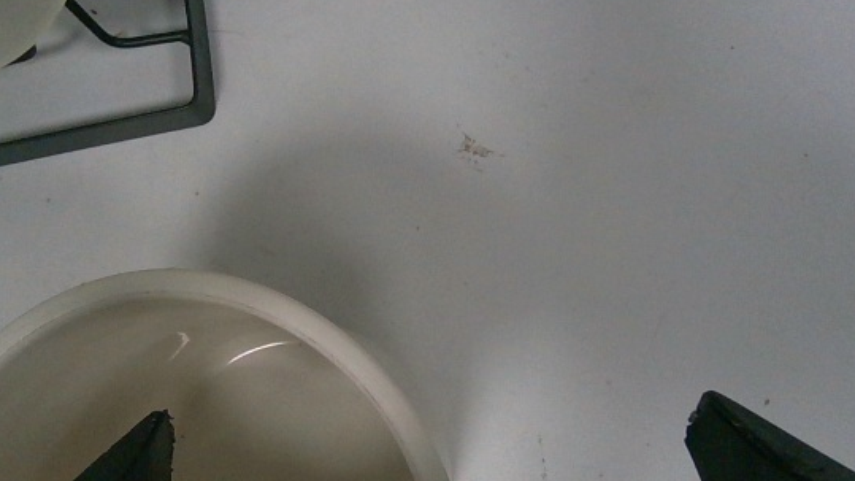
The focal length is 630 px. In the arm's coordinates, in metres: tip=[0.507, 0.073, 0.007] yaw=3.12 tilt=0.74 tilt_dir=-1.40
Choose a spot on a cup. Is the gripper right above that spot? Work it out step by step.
Cup: pixel (273, 473)
Where the gripper would land: (402, 414)
Error right in the picture ≈ -0.045 m
Error up in the picture ≈ -0.019 m
Picture right, in the arm's axes = (cos(yaw), sin(yaw)) = (cos(3.12), sin(3.12)) = (-1.000, 0.022)
Picture up, in the arm's axes = (-sin(yaw), cos(yaw)) = (-0.022, -1.000)
Move = error right × picture right + error up × picture up = -0.045 × (-1.000, 0.022) + (-0.019) × (-0.022, -1.000) = (0.045, 0.018) m
Goal = tip + move = (0.507, 0.073) + (0.045, 0.018) = (0.552, 0.091) m
Distance to move = √(0.045² + 0.018²) = 0.048 m
Lined up (within 0.02 m)? 0.048 ≥ 0.02, so no
